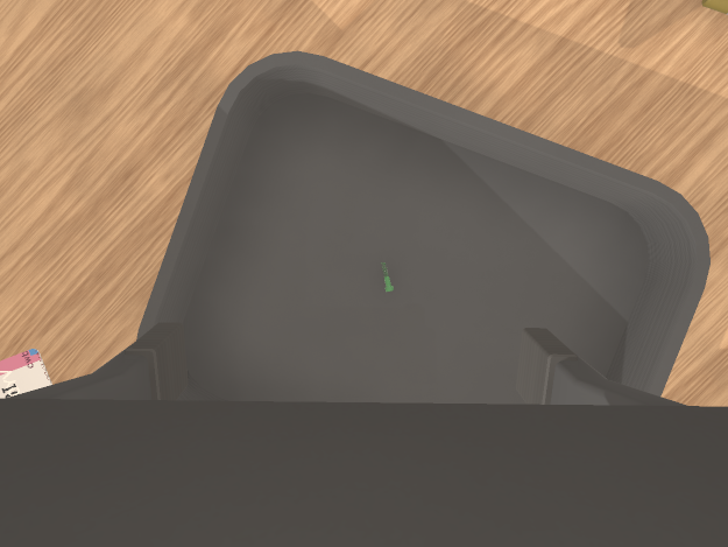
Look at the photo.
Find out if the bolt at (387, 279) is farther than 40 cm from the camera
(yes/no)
no
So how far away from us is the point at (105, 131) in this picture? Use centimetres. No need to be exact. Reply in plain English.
The depth of the point at (105, 131) is 26 cm.
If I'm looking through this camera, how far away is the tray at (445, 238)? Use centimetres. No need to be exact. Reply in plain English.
From where the picture was taken, the tray at (445, 238) is about 26 cm away.
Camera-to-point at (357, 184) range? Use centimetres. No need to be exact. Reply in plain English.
Measured from the camera, the point at (357, 184) is 26 cm away.
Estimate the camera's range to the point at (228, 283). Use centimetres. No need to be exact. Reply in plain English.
The point at (228, 283) lies at roughly 26 cm from the camera.
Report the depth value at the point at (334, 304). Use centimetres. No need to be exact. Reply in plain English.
The distance from the camera to the point at (334, 304) is 26 cm.
